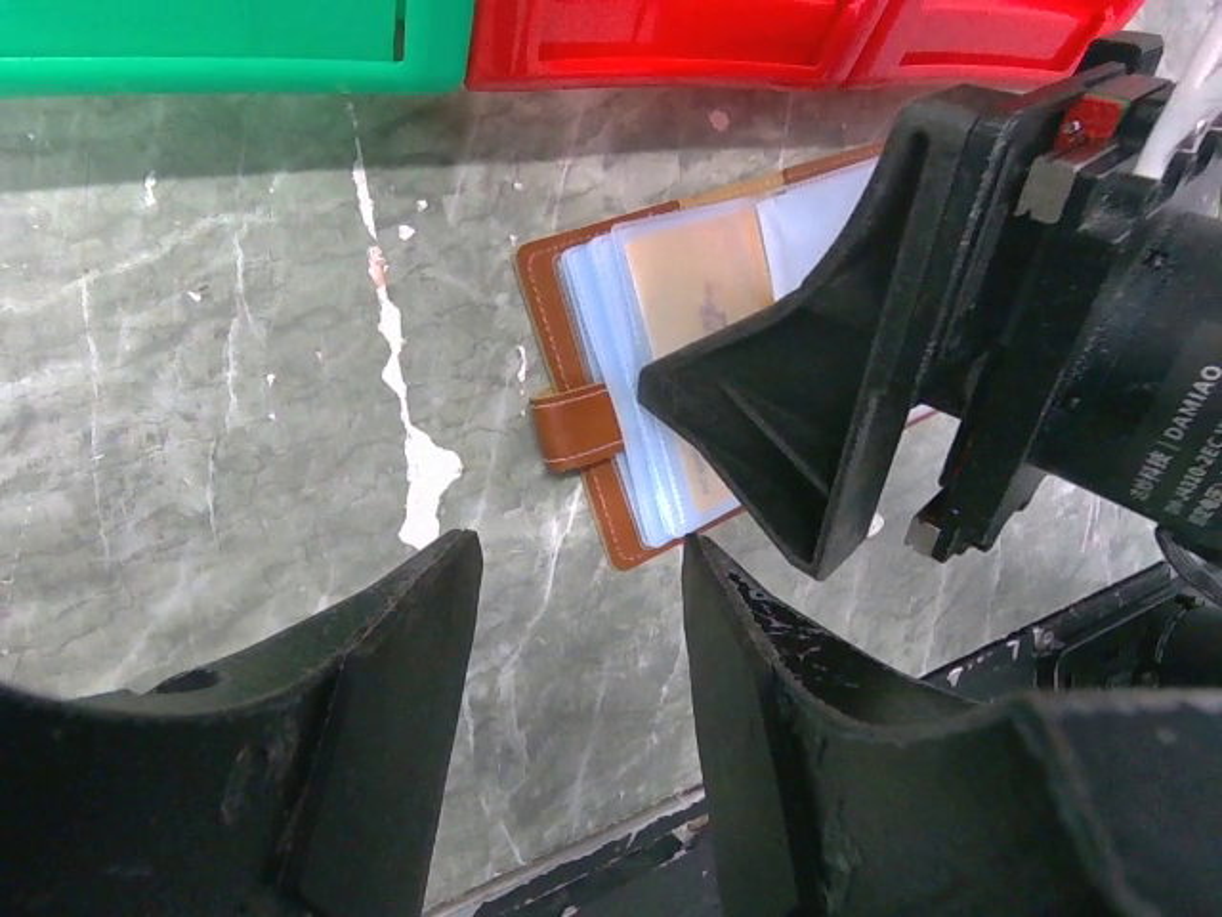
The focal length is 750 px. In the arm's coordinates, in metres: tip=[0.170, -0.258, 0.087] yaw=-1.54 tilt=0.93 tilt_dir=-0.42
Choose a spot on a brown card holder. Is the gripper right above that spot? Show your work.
Brown card holder: at (579, 434)
Where the gripper would land: (482, 513)
Gap right in the picture ≈ 0.025 m
Gap up in the picture ≈ 0.023 m
Picture right, in the arm's axes = (cos(yaw), sin(yaw)) = (cos(-1.54), sin(-1.54)) = (0.031, -1.000)
Picture up, in the arm's axes = (-sin(yaw), cos(yaw)) = (1.000, 0.031)
Move = gap right × picture right + gap up × picture up = 0.025 × (0.031, -1.000) + 0.023 × (1.000, 0.031) = (0.024, -0.024) m
Target = tip + move = (0.170, -0.258) + (0.024, -0.024) = (0.194, -0.282) m
Length of the move = √(0.024² + (-0.024)²) = 0.034 m
Lined up (within 0.02 m)? 0.034 ≥ 0.02, so no
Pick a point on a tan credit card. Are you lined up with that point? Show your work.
Tan credit card: at (701, 277)
Where the gripper would land: (482, 513)
Gap right in the picture ≈ 0.068 m
Gap up in the picture ≈ 0.071 m
Picture right, in the arm's axes = (cos(yaw), sin(yaw)) = (cos(-1.54), sin(-1.54)) = (0.031, -1.000)
Picture up, in the arm's axes = (-sin(yaw), cos(yaw)) = (1.000, 0.031)
Move = gap right × picture right + gap up × picture up = 0.068 × (0.031, -1.000) + 0.071 × (1.000, 0.031) = (0.073, -0.066) m
Target = tip + move = (0.170, -0.258) + (0.073, -0.066) = (0.243, -0.324) m
Length of the move = √(0.073² + (-0.066)²) = 0.098 m
Lined up (within 0.02 m)? 0.098 ≥ 0.02, so no
